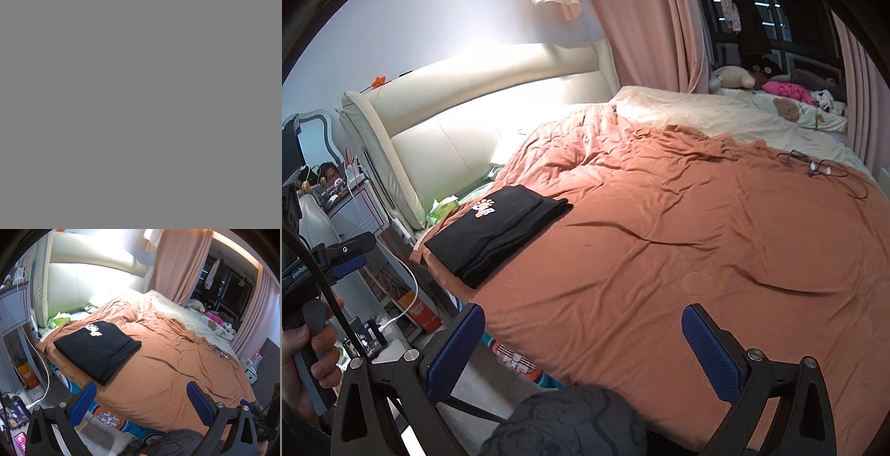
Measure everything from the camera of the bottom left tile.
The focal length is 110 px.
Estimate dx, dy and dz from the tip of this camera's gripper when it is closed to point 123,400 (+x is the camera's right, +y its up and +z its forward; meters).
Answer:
(-0.053, -0.125, 0.179)

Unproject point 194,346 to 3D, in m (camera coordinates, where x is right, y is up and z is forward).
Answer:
(0.424, 0.024, 0.785)

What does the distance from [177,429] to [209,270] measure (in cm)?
248.1

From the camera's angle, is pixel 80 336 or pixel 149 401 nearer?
pixel 149 401

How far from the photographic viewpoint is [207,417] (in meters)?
0.060

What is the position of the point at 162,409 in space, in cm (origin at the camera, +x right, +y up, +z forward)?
(7.1, -20.2, 31.8)

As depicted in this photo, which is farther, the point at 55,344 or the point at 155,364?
the point at 155,364

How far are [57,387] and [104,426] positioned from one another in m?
0.448

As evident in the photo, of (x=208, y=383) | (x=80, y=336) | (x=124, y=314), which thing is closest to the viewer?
(x=80, y=336)

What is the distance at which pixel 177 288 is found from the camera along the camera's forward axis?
1398mm

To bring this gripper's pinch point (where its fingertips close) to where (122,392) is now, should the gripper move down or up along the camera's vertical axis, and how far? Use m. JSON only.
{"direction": "down", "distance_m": 0.105}

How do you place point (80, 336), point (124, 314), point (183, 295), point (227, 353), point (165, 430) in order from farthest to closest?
point (183, 295), point (227, 353), point (124, 314), point (80, 336), point (165, 430)

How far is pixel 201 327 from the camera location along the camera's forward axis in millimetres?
1130

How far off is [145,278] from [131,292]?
0.743 meters

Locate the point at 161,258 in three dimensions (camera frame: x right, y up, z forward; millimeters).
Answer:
(318, 1454, 1231)

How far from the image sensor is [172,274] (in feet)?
4.337

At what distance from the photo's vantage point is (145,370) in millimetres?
439

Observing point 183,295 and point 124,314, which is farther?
point 183,295

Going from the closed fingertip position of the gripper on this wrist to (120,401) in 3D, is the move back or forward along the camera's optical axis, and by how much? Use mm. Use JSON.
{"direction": "forward", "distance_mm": 174}

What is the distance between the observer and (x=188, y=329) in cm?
103.4

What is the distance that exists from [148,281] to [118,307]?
1092 millimetres

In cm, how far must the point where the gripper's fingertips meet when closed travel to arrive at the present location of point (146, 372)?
31.0

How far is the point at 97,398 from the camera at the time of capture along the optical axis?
30.9 cm

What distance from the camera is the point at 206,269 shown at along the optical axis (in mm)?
1442

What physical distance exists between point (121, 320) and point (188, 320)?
0.780m

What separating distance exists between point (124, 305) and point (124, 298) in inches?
2.97

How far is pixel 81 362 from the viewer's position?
0.318 meters
